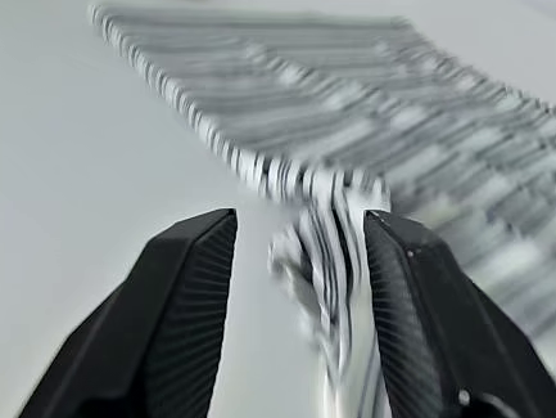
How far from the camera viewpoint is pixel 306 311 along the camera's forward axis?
150 mm

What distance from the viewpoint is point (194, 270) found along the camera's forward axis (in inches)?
2.84

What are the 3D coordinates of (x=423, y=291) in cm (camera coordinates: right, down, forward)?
(2.3, 1.3, 6.1)

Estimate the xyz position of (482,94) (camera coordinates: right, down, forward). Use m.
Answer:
(0.205, -0.115, 0.373)

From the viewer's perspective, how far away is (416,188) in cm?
22.9

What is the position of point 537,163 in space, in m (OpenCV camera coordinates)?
(0.200, -0.035, 0.284)

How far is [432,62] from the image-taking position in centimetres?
41.8

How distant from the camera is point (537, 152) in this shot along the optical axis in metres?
0.30

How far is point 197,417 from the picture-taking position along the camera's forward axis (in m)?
0.07

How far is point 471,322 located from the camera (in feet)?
0.19

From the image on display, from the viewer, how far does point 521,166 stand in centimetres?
27.6

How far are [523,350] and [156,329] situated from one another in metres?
0.05

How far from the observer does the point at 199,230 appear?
7.8 centimetres
